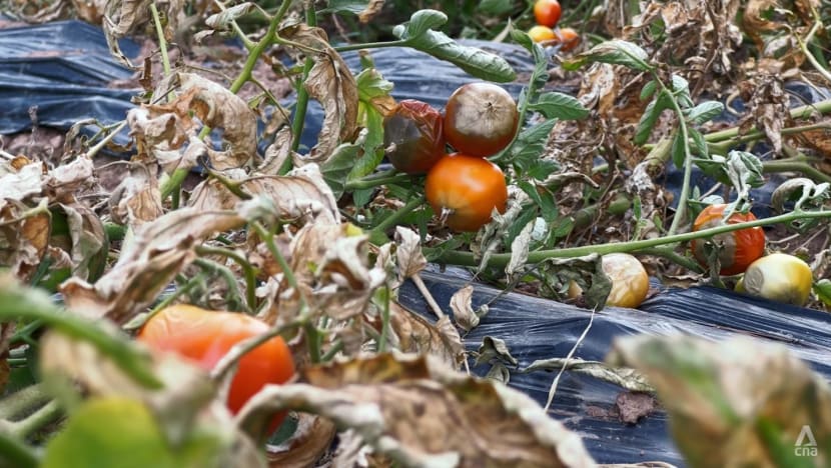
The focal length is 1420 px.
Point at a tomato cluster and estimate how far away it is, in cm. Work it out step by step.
Pixel: (471, 143)
Endpoints: (451, 95), (471, 230)
Span in pixels = sqrt((471 - 451)^2 + (230 - 95)^2) = 136 px
Real span ≈ 10.2 cm
Distance = focal length * real span / span in pixels = 1420 * 10.2 / 136 = 106.5 cm
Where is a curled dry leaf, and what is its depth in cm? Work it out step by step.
Pixel: (147, 264)
Endpoints: (77, 312), (237, 210)
Span in pixels = sqrt((237 - 77)^2 + (312 - 210)^2) = 190 px
Real span ≈ 9.7 cm
Distance = focal length * real span / span in pixels = 1420 * 9.7 / 190 = 72.5 cm
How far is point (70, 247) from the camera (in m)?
0.912
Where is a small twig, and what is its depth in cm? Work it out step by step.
Pixel: (567, 361)
Endpoints: (545, 408), (594, 309)
Span in pixels = sqrt((594 - 545)^2 + (408 - 309)^2) = 110 px
Real span ≈ 7.3 cm
Distance = focal length * real span / span in pixels = 1420 * 7.3 / 110 = 94.2 cm
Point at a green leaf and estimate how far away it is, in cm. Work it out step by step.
Pixel: (452, 48)
Endpoints: (398, 25), (513, 80)
Span in pixels = sqrt((513 - 398)^2 + (80 - 25)^2) = 127 px
Real span ≈ 9.7 cm
Distance = focal length * real span / span in pixels = 1420 * 9.7 / 127 = 108.5 cm
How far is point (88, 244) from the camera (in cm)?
88.9
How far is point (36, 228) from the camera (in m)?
0.860
